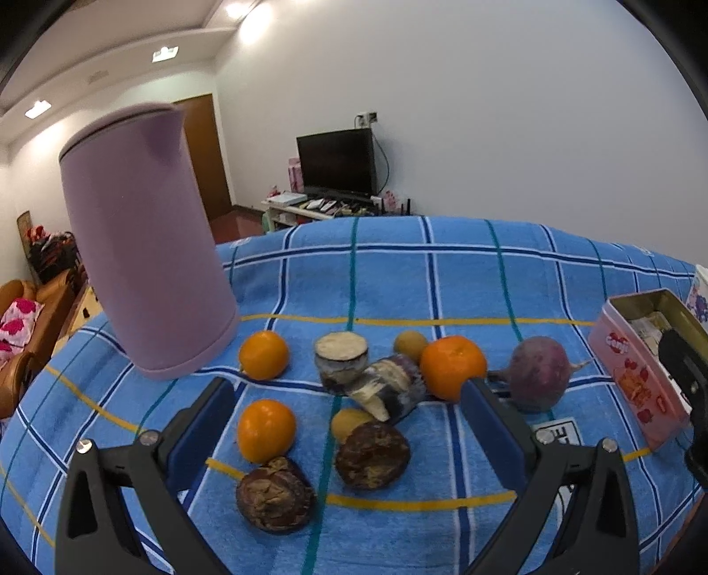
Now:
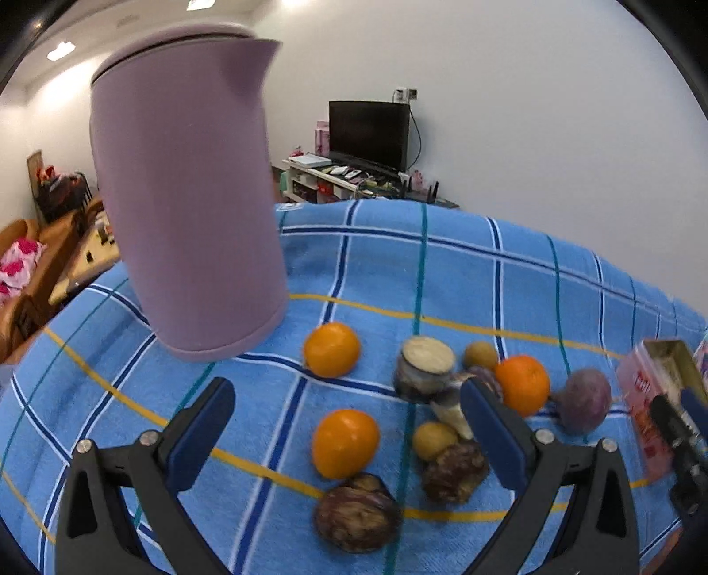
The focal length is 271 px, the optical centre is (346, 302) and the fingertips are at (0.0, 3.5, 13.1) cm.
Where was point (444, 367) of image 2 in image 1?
[353, 354]
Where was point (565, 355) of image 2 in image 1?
[519, 332]
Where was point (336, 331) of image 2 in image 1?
[264, 337]
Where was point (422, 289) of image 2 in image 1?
[355, 294]
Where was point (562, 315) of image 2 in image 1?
[510, 293]
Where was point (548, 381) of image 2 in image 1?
[484, 357]
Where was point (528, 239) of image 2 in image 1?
[463, 228]
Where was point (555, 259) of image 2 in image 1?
[495, 240]
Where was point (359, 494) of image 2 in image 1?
[270, 473]
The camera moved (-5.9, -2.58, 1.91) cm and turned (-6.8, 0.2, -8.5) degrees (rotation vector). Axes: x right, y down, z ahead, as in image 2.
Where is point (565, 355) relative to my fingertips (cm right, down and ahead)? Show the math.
Match in image 1: (519, 332)
Lens distortion: too large to triangulate
Depth by eye ≈ 19.7 cm
Right of the camera ≈ 21.4 cm
Down from the camera ≈ 5.1 cm
Offset = (right, down, depth) − fingertips = (21.4, 5.1, 19.7) − (0.0, 3.5, 13.1) = (21.4, 1.6, 6.6) cm
Is that point where the fingertips would close? no
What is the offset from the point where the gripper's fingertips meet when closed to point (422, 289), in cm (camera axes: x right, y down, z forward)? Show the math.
Match in image 1: (355, 294)
Lens distortion: small
With the camera's turn undone = (355, 294) rotated by (6.8, -0.2, 8.5) degrees = (358, 263)
Parallax in x = 358 − 422 = -64 px
Pixels from centre = 358 − 346 = 12 px
Depth = (focal length × move right − pixels from centre × move ahead) / parallax = (271 × (-5.9) − 12 × 1.91) / (-64) = (-1598.9 − 22.92) / (-64) = -1621.82 / (-64) = 25.3 cm
Right of the camera ≈ 7.3 cm
Down from the camera ≈ -1.3 cm
Offset = (right, down, depth) − fingertips = (7.3, -1.3, 25.3) − (0.0, 3.5, 13.1) = (7.3, -4.8, 12.2) cm
Is that point where the fingertips would close? no
